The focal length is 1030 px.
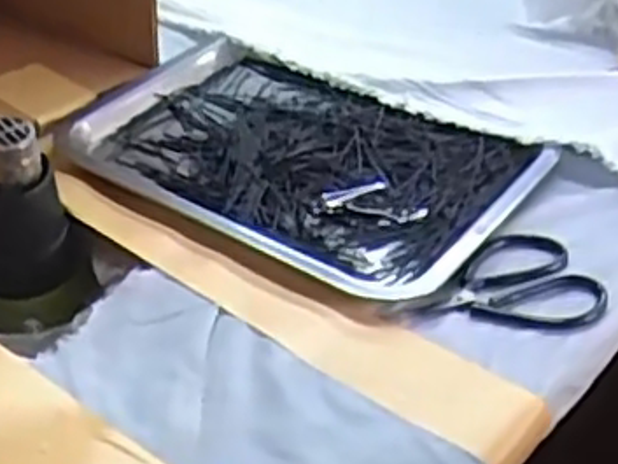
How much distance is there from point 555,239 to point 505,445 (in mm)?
166

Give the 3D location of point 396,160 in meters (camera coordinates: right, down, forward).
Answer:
(0.059, -0.048, 0.703)

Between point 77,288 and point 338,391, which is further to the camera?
point 77,288

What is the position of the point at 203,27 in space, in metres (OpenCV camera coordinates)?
(-0.087, -0.168, 0.859)

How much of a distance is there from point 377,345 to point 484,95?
0.255m

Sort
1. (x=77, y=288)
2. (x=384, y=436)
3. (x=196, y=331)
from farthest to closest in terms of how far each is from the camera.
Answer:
1. (x=77, y=288)
2. (x=196, y=331)
3. (x=384, y=436)

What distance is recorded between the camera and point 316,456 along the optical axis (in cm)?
50.8

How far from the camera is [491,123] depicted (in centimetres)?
73.9

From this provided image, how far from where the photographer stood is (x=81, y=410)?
520mm

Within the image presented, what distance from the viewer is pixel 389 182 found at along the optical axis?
68.6 centimetres

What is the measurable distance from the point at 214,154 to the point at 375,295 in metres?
0.169

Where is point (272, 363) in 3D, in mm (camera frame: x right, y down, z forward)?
(-20, 72, 562)

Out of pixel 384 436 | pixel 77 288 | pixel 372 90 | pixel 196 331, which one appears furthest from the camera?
pixel 372 90

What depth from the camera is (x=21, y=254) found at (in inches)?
24.49

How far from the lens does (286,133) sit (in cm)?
72.0

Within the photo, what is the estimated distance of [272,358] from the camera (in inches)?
22.26

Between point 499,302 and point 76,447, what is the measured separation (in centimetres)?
26.0

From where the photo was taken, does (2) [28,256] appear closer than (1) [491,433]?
No

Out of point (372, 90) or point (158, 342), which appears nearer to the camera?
point (158, 342)

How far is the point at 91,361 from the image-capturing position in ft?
1.809

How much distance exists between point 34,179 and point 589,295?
336mm

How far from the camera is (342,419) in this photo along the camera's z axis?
526 mm

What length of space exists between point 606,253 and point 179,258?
0.264m
